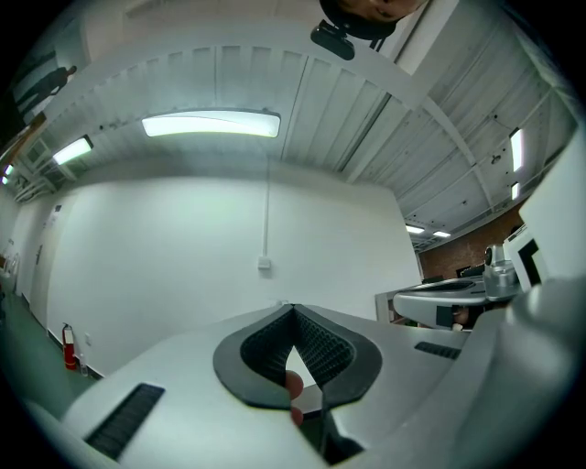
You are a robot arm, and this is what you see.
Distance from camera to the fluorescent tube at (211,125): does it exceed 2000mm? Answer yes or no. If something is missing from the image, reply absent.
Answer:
No
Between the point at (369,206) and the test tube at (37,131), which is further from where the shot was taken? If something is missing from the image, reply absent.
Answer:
absent
